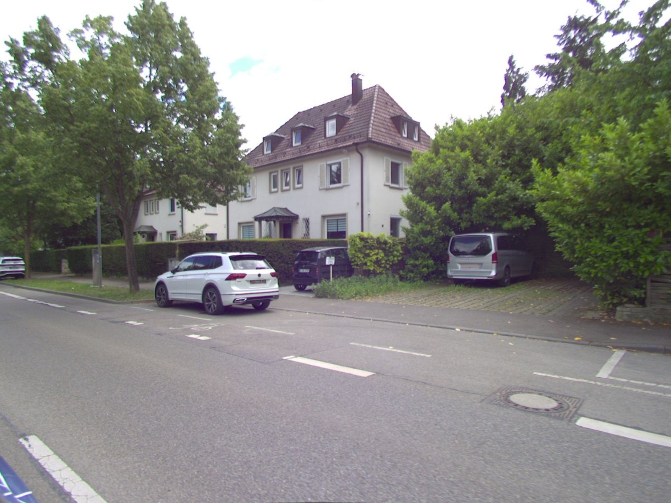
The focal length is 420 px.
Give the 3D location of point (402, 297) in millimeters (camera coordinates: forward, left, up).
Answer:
(12979, -2064, -1390)

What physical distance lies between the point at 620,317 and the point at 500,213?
8160 millimetres

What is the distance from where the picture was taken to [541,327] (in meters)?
8.30

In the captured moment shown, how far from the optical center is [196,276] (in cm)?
1151

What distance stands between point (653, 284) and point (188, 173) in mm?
13855

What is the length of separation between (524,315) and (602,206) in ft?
8.69

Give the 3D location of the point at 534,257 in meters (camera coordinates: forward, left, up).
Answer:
(18.52, -8.64, -0.24)

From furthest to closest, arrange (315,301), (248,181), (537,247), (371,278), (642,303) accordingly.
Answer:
(537,247)
(248,181)
(371,278)
(315,301)
(642,303)

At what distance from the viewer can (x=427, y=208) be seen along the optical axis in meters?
15.3

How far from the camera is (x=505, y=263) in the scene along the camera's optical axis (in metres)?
14.6

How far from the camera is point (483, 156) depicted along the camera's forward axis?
16.6 metres

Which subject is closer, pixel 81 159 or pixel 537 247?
pixel 81 159

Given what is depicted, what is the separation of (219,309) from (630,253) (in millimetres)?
9131

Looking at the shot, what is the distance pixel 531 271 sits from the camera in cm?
1828

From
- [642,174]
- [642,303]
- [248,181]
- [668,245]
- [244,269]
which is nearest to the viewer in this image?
[642,174]

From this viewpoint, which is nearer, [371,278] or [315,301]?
[315,301]

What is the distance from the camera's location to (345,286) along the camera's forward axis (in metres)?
13.3

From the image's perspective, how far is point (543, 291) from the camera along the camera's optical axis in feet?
43.6

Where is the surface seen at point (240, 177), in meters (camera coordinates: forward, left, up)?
(16.25, 3.75, 2.83)

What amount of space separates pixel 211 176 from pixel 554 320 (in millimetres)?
12374

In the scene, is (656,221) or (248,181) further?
(248,181)

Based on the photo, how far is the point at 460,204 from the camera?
16.5m

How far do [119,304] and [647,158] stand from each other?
14280 mm
